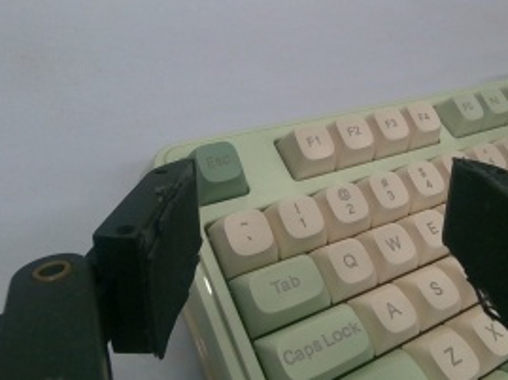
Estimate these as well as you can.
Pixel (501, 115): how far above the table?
~3.6 centimetres
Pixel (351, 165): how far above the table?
~3.0 centimetres
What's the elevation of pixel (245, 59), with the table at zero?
~0.0 centimetres
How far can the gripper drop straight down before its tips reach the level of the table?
~6.0 centimetres
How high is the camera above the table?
~14.4 centimetres
